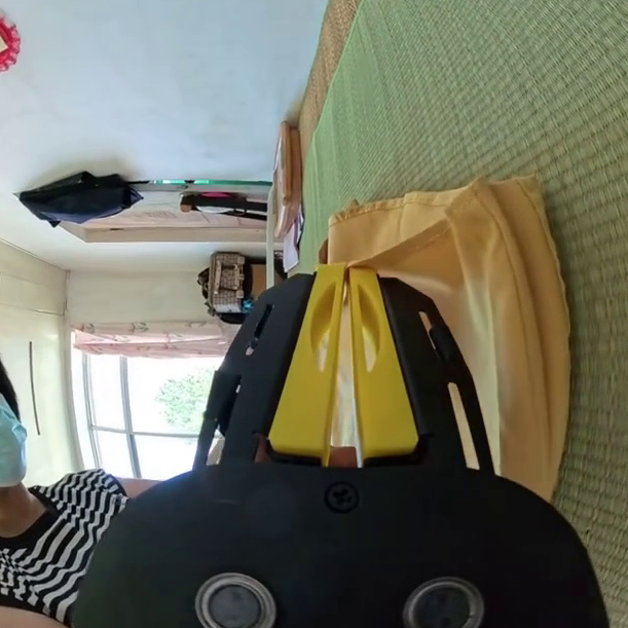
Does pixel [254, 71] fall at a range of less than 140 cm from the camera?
yes
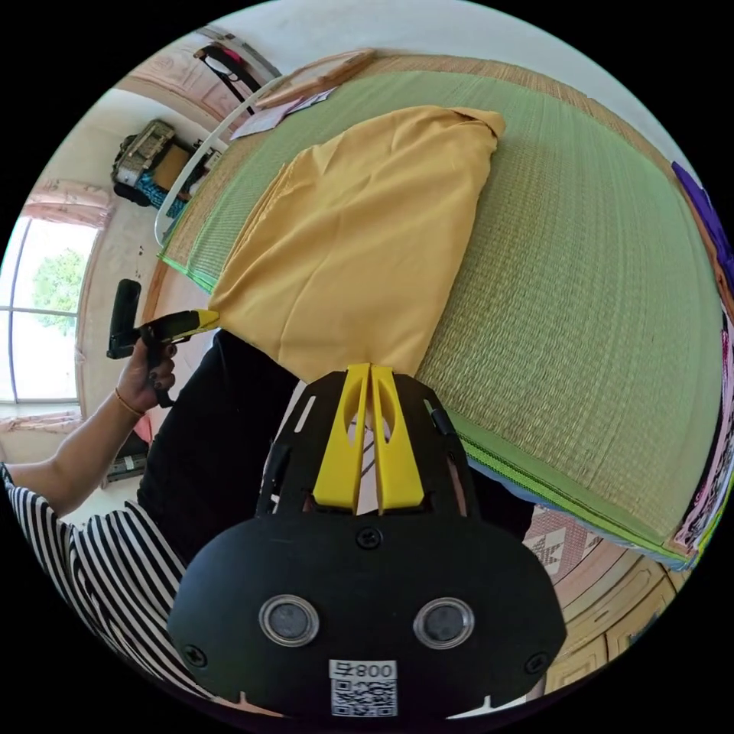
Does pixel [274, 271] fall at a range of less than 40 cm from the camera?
yes
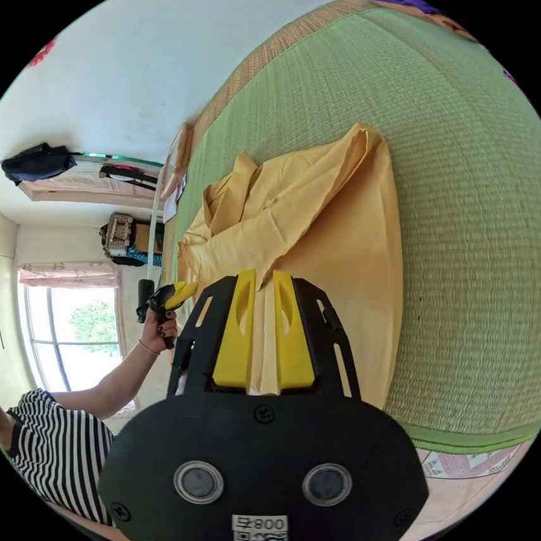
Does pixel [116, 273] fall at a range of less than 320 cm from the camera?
yes
